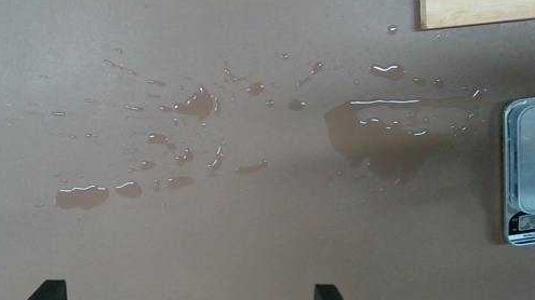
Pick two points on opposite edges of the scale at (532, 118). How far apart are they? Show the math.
Real size ≈ 20.2 cm
Edge pixels: (531, 97), (531, 243)
Apparent size = 243 − 97 = 146 px
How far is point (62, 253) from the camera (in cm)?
57.9
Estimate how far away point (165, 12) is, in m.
0.522
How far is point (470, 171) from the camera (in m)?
0.571
